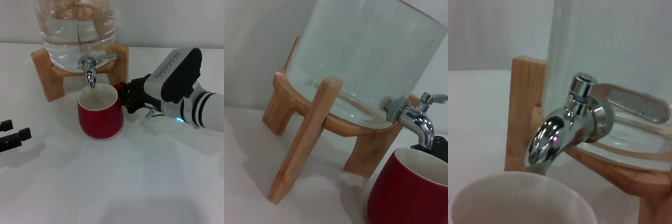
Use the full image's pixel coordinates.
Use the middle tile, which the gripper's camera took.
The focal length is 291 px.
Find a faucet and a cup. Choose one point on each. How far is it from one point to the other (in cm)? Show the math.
Faucet: at (416, 119), depth ≈ 29.3 cm
Cup: at (409, 195), depth ≈ 26.5 cm
Difference across the image ≈ 7.0 cm
Depth difference = 29.3 - 26.5 = 2.8 cm
Straight-line distance = sqrt(difference across the image^2 + depth difference^2) = sqrt(7.0^2 + 2.8^2) = 7.5 cm
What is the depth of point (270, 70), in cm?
43.1
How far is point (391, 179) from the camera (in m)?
0.278
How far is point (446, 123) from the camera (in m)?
0.771
